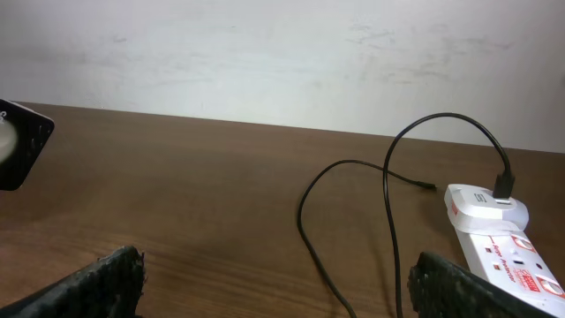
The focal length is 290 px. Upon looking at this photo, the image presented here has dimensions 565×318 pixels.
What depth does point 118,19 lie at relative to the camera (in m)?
0.618

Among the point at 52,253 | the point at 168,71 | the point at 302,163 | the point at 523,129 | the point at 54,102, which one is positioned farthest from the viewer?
the point at 54,102

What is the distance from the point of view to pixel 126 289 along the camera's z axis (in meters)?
0.086

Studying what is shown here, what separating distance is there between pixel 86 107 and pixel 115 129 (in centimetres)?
20.5

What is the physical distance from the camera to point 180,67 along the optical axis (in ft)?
2.092

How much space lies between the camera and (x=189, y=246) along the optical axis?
333mm

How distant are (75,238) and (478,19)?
26.56 inches

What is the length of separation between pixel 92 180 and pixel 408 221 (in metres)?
0.476

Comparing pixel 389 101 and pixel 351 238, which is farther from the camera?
pixel 389 101

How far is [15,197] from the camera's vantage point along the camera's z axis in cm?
41.5

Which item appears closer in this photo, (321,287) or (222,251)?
(321,287)

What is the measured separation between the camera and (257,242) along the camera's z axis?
0.337m

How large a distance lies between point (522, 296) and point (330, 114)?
0.431 metres

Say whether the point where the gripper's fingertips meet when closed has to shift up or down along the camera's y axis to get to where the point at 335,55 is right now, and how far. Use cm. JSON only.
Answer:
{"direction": "up", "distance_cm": 23.3}

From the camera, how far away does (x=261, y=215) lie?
0.379m

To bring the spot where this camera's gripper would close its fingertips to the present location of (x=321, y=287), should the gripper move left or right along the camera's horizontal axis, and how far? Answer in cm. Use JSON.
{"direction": "right", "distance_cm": 4.2}

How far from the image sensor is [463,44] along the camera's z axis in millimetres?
492

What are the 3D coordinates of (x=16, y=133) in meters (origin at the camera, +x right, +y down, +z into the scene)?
(-0.215, -0.020, 0.232)

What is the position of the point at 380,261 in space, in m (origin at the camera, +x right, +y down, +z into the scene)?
(0.109, 0.113, 0.312)

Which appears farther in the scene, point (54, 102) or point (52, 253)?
point (54, 102)

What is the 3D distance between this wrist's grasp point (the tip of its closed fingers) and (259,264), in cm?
23.1

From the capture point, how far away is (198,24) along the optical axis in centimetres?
58.3

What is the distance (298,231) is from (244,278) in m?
0.091

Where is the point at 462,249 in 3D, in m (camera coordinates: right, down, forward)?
(0.206, 0.103, 0.322)

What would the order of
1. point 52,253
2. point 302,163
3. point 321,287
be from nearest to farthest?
1. point 321,287
2. point 52,253
3. point 302,163

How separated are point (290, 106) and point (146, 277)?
431 millimetres

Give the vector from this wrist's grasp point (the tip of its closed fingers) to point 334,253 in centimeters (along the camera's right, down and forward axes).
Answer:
(6.1, 7.2, 22.9)
